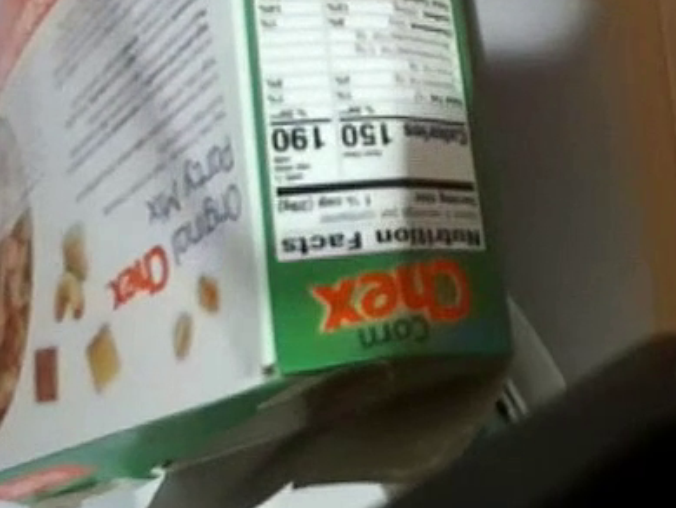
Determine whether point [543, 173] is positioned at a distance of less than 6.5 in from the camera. no
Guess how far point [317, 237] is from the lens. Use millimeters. Looks like 288 mm.
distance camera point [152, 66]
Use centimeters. I'd say 33.7 cm.
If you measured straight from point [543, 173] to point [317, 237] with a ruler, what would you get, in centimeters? It comes to 12.8 cm.
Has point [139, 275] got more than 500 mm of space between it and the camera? no
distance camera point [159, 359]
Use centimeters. Around 32.5 cm.
